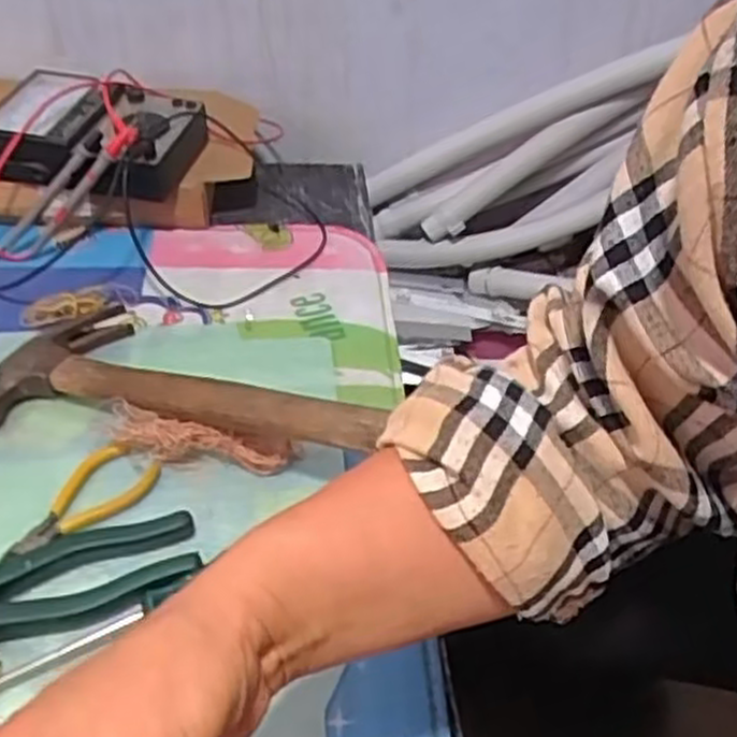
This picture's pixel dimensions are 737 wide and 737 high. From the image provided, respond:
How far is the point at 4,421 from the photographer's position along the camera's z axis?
23.34 inches

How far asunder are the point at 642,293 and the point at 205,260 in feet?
1.650

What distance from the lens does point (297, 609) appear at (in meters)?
0.310

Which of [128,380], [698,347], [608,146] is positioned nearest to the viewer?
[698,347]

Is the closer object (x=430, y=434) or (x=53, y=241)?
(x=430, y=434)

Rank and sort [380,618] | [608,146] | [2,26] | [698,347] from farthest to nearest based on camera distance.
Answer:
1. [608,146]
2. [2,26]
3. [380,618]
4. [698,347]

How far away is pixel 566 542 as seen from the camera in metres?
0.338

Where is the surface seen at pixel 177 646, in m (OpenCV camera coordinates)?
(-0.060, 0.087, 0.281)

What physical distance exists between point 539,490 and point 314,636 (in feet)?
0.325

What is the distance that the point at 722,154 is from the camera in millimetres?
246

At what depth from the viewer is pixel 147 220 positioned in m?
0.739

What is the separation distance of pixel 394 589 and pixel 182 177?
492 mm

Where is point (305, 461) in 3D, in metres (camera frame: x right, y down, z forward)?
(-0.042, 0.062, 0.589)

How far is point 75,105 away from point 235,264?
181mm

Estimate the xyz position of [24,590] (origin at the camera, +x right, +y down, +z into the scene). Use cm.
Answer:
(-19.5, 12.5, 51.0)

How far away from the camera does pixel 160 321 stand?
678mm

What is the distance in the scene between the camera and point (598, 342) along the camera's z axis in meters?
0.319

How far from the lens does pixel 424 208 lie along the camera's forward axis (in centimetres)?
95.6

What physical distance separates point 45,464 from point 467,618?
343 millimetres

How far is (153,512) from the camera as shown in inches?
22.00

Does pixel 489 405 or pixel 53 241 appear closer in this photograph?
pixel 489 405

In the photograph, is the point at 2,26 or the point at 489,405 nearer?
the point at 489,405

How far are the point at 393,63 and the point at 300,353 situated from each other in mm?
401
